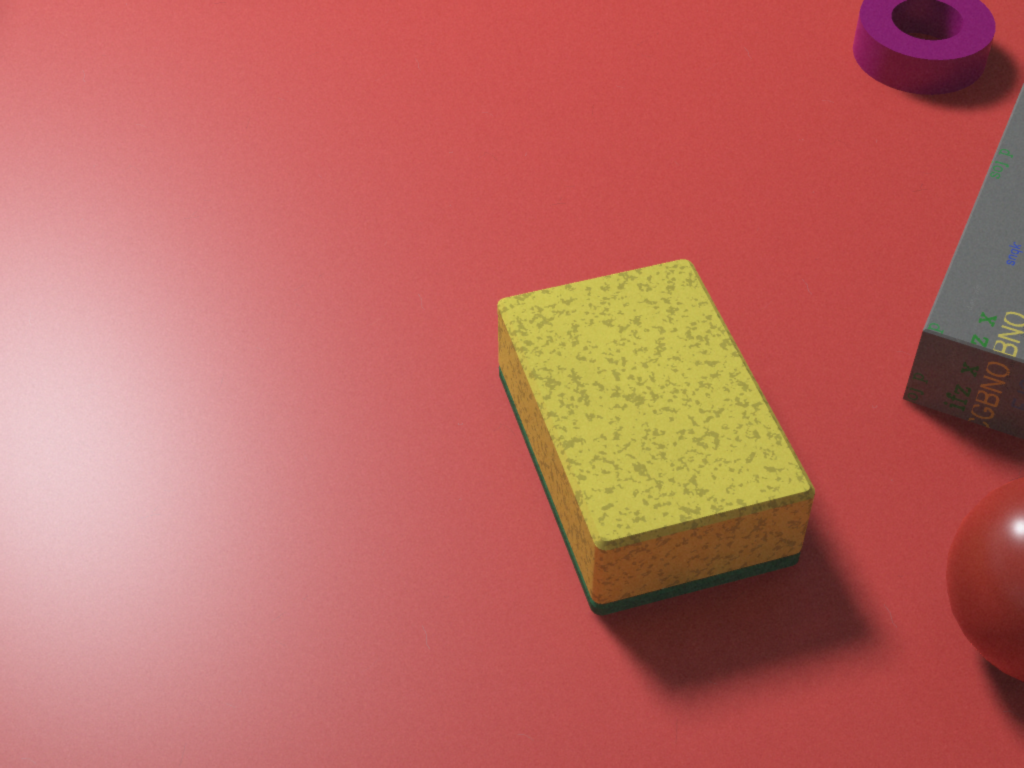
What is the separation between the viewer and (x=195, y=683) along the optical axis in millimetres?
474

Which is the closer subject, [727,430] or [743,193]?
[727,430]

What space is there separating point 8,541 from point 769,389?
276 millimetres

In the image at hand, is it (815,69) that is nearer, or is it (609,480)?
(609,480)

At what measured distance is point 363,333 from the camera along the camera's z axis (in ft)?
1.882

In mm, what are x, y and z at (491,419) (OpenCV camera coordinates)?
(-7, 13, 545)

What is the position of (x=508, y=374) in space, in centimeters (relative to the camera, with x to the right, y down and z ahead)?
(-0.1, -0.3, 53.8)

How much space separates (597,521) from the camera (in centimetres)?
46.5

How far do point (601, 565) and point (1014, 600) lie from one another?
0.403 feet

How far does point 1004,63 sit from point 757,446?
296mm

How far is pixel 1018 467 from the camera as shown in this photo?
1.736ft

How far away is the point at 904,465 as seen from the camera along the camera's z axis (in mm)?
530

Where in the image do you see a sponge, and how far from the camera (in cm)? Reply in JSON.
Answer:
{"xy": [650, 436], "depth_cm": 48.8}

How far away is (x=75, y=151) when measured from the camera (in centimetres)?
64.5

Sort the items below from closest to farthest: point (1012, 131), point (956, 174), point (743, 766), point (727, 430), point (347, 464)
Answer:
point (743, 766) < point (727, 430) < point (347, 464) < point (1012, 131) < point (956, 174)

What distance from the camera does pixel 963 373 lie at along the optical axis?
1.729 feet

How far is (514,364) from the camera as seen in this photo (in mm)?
523

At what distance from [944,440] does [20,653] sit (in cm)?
32.6
